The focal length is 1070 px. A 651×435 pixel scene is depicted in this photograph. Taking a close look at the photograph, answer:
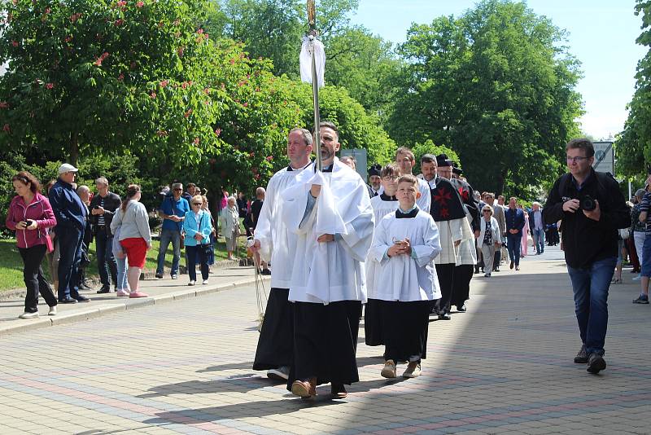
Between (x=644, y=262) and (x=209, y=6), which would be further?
(x=209, y=6)

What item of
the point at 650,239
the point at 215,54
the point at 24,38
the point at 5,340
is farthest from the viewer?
the point at 215,54

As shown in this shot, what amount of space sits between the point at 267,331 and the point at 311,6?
2582 mm

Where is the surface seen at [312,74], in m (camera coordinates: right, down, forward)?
(-0.10, -1.08, 8.09)

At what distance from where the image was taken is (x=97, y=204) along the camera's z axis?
18656 millimetres

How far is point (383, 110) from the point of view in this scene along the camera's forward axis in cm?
7381

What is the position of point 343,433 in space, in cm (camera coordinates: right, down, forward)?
(11, 132, 652)

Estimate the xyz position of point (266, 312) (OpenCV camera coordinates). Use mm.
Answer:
(-478, 768, 8633)

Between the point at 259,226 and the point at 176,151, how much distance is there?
17.2 m

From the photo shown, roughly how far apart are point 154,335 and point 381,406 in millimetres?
5513

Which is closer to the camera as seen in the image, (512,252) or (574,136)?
(512,252)

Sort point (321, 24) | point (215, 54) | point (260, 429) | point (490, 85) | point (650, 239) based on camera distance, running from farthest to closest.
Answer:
point (321, 24) > point (490, 85) > point (215, 54) > point (650, 239) > point (260, 429)

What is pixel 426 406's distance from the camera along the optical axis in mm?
7508

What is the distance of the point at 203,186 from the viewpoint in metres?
38.6

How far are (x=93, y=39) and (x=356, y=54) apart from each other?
52488 mm

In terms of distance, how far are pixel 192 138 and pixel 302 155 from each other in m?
17.7

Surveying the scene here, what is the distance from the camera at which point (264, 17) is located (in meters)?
68.6

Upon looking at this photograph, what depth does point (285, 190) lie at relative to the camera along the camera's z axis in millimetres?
8086

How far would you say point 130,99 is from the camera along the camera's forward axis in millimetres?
23422

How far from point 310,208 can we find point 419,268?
1.84m

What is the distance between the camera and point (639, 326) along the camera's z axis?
12.7 meters

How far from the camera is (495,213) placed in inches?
1084

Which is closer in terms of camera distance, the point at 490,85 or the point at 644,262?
the point at 644,262
